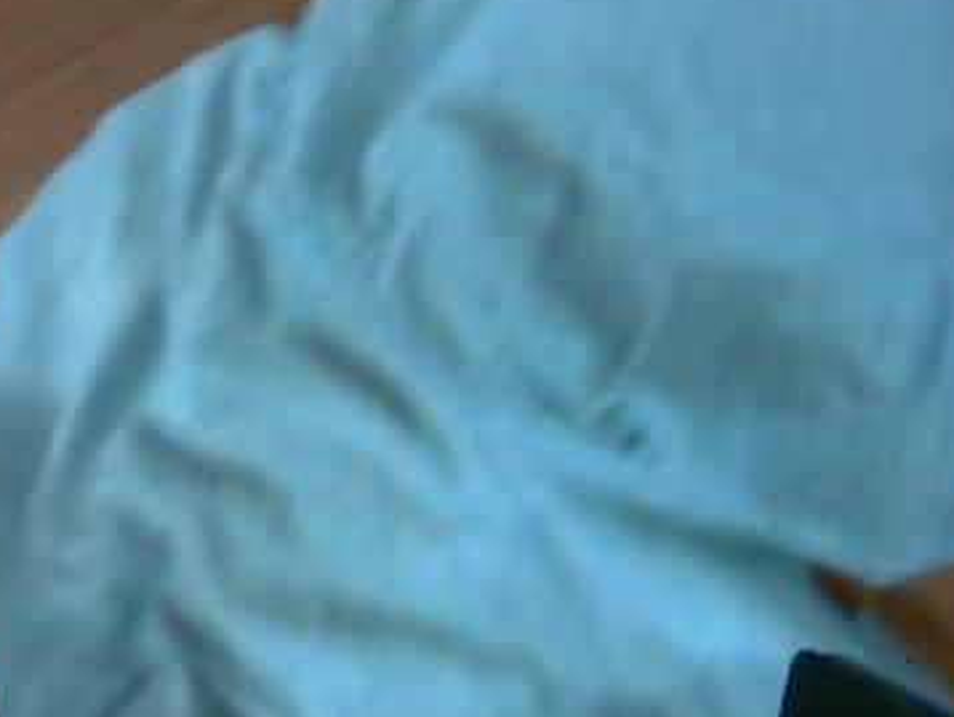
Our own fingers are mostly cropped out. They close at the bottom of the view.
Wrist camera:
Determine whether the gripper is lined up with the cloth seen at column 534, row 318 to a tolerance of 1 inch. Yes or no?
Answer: no
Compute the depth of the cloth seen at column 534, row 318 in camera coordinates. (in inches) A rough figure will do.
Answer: 9
